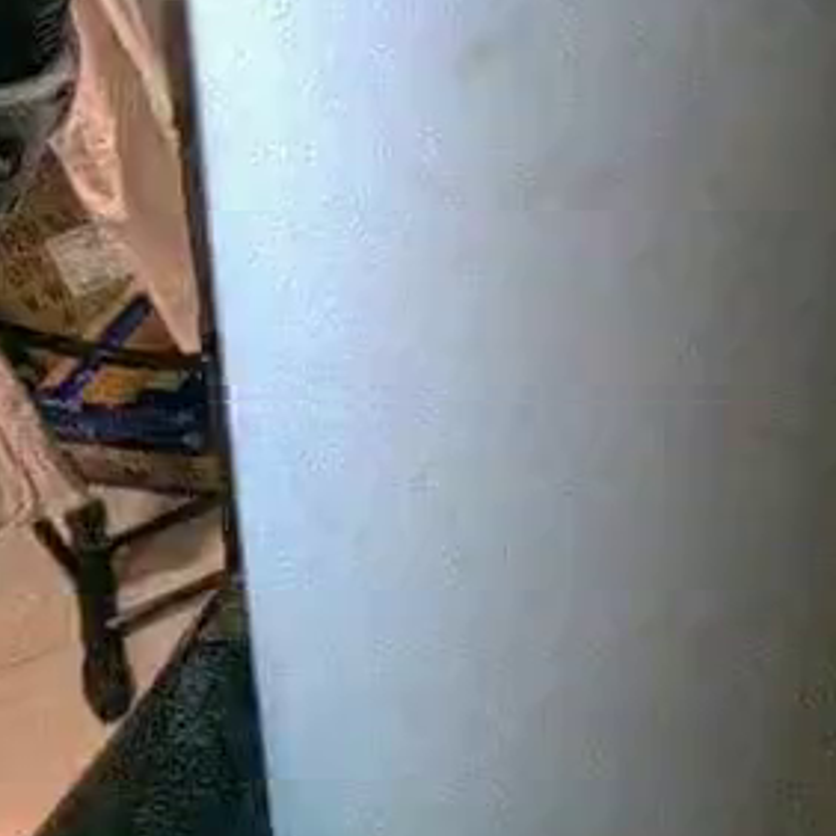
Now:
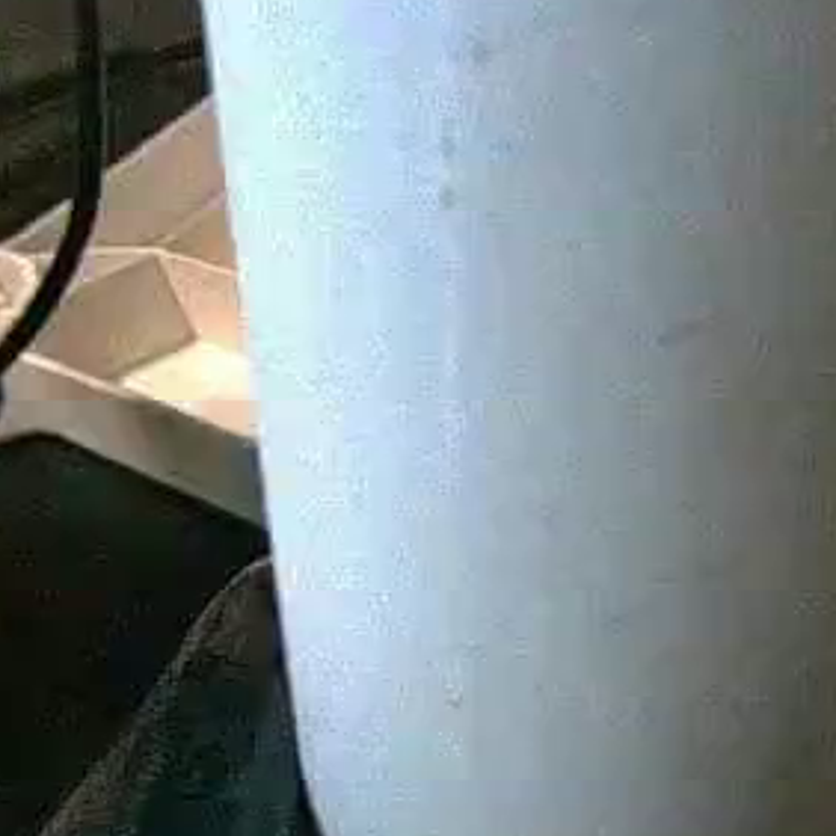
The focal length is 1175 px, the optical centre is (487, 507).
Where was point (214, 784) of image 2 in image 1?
on the gripper
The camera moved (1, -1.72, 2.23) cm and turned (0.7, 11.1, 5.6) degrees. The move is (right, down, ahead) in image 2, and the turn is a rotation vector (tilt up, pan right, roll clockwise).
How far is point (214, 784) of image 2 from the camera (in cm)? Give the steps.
Same point in image 1: it moves with the camera, so can't triangulate
Estimated depth ~ 6.6 cm
